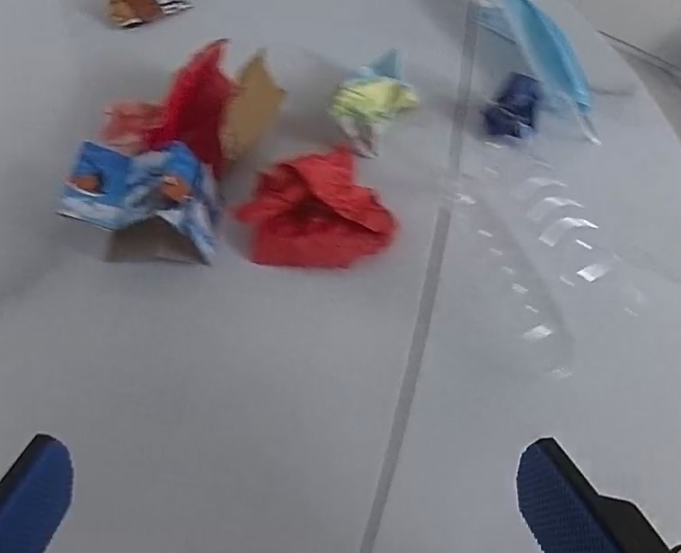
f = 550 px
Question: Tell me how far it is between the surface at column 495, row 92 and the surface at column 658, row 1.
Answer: 1.934 m

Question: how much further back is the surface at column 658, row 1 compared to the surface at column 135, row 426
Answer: 1.446 m

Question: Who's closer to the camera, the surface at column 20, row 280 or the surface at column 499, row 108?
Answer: the surface at column 20, row 280

